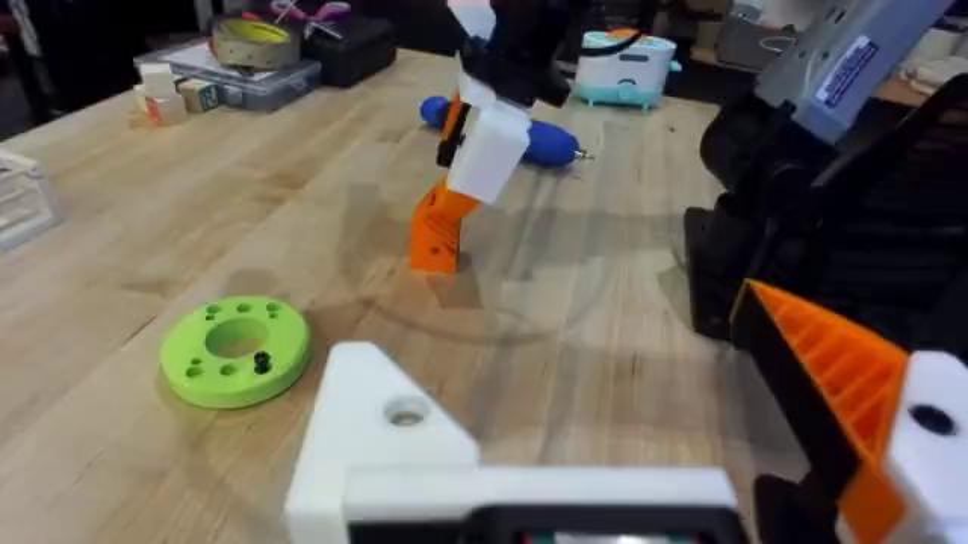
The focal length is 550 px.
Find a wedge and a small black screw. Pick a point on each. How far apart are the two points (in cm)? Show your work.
Wedge: at (436, 225), depth ~ 43.6 cm
Small black screw: at (260, 363), depth ~ 33.5 cm
Difference across the image ~ 13.6 cm
Depth difference = 43.6 - 33.5 = 10.1 cm
Straight-line distance = sqrt(difference across the image**2 + depth difference**2) = sqrt(13.6**2 + 10.1**2) = 16.9 cm
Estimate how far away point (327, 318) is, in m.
0.404
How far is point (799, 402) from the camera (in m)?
0.162
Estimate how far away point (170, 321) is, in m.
0.385
